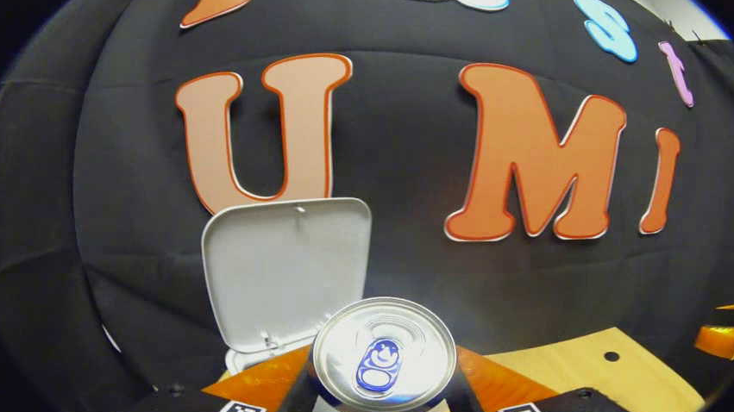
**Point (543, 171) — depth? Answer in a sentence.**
It's roughly 379 mm from the lens.

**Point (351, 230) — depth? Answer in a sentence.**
It's roughly 341 mm from the lens.

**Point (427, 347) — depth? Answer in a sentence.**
It's roughly 109 mm from the lens.

